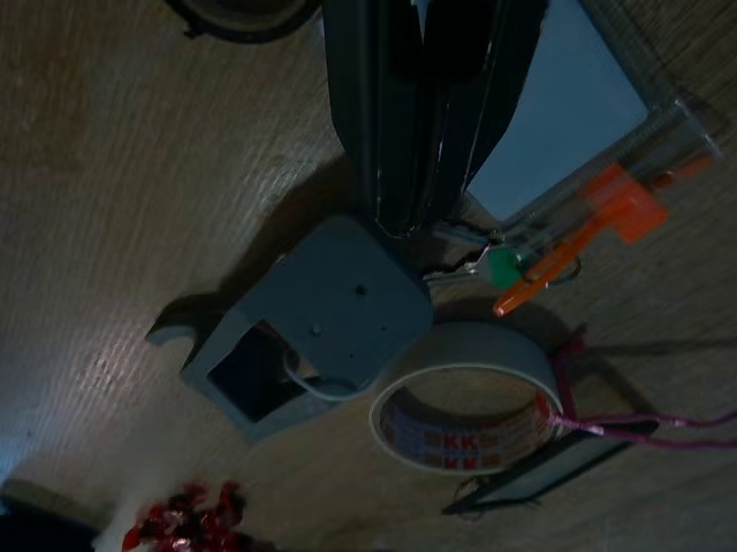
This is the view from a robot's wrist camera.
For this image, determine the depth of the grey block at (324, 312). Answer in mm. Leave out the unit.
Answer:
172
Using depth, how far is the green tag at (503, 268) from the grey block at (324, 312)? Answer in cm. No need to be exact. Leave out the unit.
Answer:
7
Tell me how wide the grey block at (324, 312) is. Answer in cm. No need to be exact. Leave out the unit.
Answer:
6
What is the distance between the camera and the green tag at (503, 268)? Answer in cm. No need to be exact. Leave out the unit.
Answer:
18
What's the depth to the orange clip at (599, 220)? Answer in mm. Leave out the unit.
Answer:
159
